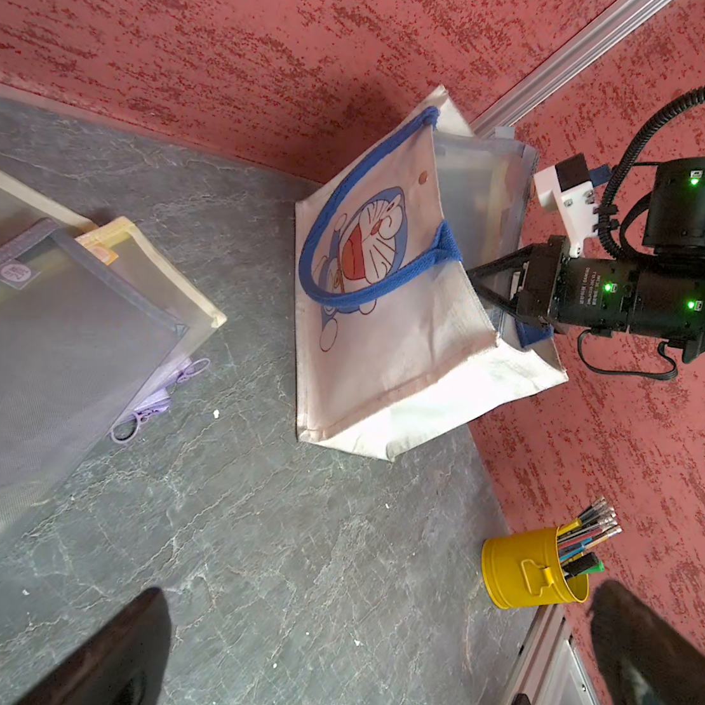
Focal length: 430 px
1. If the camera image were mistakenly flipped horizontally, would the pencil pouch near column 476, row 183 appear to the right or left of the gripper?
Left.
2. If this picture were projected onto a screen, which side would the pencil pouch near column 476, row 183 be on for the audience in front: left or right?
Right.
